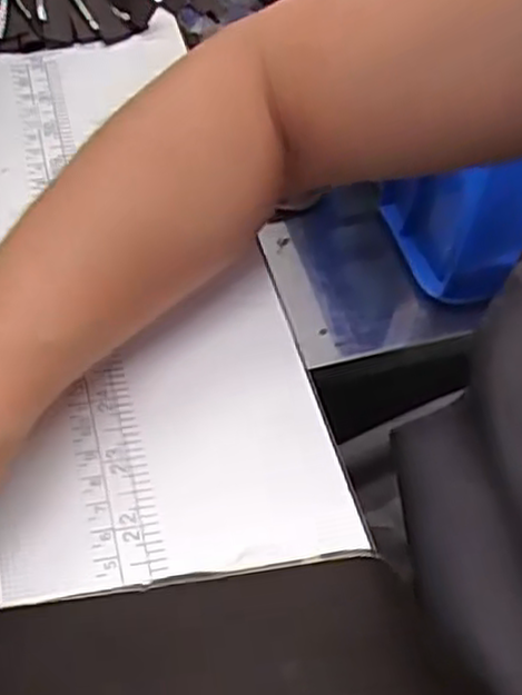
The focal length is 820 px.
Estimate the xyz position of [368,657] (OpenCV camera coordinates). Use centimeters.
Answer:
(3.1, 9.2, 24.1)

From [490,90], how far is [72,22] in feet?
0.750

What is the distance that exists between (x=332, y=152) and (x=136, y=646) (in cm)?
19.0

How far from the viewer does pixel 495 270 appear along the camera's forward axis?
0.679 m

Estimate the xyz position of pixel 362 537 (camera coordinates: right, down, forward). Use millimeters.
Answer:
(32, 62, 266)

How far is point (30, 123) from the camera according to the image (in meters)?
0.375

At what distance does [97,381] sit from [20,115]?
0.155m

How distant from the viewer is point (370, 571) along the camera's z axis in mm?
259

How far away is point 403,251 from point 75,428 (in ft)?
1.505

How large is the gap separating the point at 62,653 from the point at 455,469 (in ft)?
0.575

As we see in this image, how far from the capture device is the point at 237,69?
0.306 meters

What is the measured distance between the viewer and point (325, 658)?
235 mm

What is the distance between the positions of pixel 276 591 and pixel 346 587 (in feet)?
0.073

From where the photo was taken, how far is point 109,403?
28.9cm

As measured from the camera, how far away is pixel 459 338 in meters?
0.666

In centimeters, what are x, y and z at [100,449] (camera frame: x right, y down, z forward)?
(-5.5, 3.6, 27.7)

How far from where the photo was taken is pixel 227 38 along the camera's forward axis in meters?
0.322

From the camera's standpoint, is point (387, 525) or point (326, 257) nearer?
point (387, 525)

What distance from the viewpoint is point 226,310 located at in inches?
12.68
